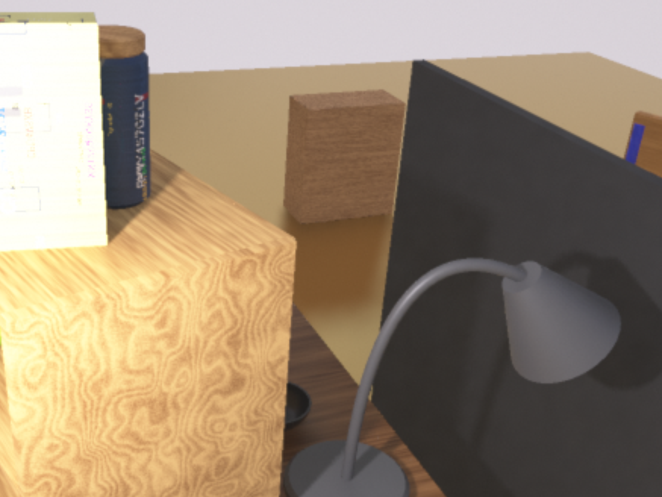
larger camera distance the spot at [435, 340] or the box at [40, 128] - the spot at [435, 340]
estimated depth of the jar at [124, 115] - 27.7 inches
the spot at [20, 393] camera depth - 23.4 inches
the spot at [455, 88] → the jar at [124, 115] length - 25.9 inches
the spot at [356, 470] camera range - 36.3 inches
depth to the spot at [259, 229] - 28.7 inches
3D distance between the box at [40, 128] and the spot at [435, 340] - 34.6 inches
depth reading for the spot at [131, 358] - 25.5 inches
